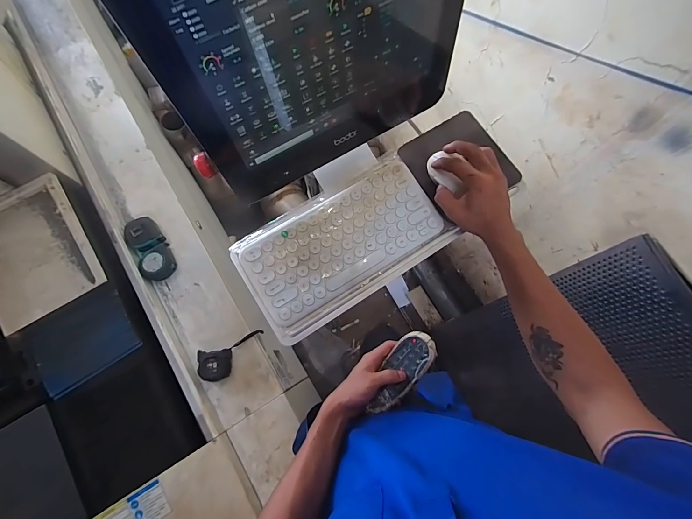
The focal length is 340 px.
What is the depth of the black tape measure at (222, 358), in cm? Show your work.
Edge pixels: (197, 356), (263, 333)
Physical size: about 15.6 cm
Size in pixels = sqrt((263 - 197)^2 + (356 - 333)^2) = 70 px
Distance from the camera = focal length * physical size / size in pixels = 340 * 15.6 / 70 = 75.8 cm
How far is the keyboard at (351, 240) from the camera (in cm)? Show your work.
Edge pixels: (253, 290), (422, 189)
Physical size: about 28.8 cm
Size in pixels = sqrt((422 - 253)^2 + (290 - 189)^2) = 197 px
Distance from the camera = focal length * physical size / size in pixels = 340 * 28.8 / 197 = 49.7 cm
